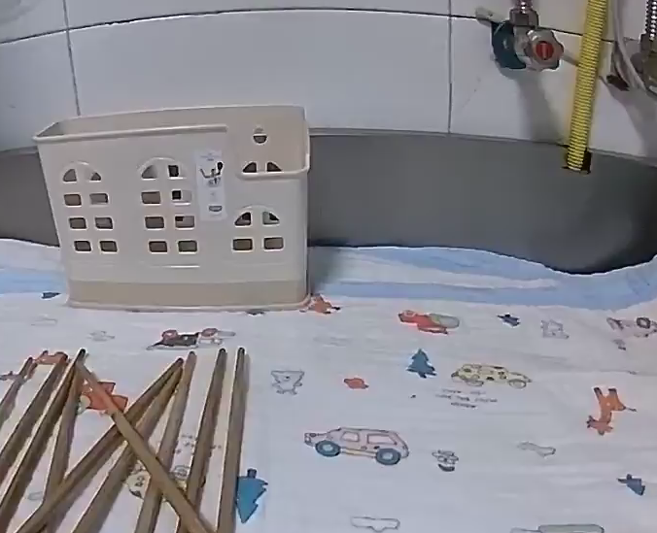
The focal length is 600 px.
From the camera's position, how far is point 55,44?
1.555ft

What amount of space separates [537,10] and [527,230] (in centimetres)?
20.5

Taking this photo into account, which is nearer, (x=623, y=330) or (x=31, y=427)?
(x=31, y=427)

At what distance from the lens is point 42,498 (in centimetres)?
25.8

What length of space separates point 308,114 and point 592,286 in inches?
11.45

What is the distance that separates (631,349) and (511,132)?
0.22 meters

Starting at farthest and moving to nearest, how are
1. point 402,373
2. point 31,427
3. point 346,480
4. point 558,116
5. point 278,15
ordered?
point 558,116, point 278,15, point 402,373, point 31,427, point 346,480

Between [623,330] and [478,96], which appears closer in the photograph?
[623,330]

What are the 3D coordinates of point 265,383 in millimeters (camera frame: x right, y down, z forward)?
(-38, 71, 360)

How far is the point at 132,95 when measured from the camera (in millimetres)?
500

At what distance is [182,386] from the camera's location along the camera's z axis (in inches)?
13.62

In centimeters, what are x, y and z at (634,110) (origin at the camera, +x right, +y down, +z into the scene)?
(30.4, -16.3, 52.2)

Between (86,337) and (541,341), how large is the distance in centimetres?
33.3

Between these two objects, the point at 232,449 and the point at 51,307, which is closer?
the point at 232,449

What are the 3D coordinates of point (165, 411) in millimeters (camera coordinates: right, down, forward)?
(-94, 83, 330)

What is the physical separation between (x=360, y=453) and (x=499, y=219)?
12.18 inches

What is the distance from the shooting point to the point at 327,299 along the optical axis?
468 mm

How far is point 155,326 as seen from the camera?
1.377 ft

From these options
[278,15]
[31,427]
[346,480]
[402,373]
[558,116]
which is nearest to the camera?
[346,480]

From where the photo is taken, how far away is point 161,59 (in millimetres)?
490

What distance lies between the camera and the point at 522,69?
50.3 cm

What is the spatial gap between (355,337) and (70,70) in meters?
0.34

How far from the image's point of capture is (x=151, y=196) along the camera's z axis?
40.5 centimetres
